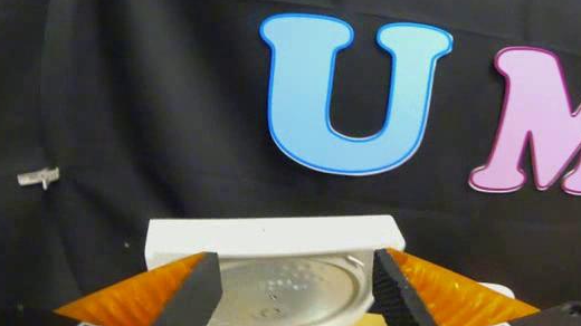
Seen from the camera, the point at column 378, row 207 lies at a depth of 65.9 cm.
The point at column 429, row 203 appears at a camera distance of 63.7 cm.
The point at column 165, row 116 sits 66.0 cm from the camera.
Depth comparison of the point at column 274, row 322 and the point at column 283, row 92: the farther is the point at column 283, row 92.
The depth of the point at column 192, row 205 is 71.6 cm.
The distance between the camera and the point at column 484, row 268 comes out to 65.6 cm.
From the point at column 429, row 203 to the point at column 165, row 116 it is 53.7 cm.
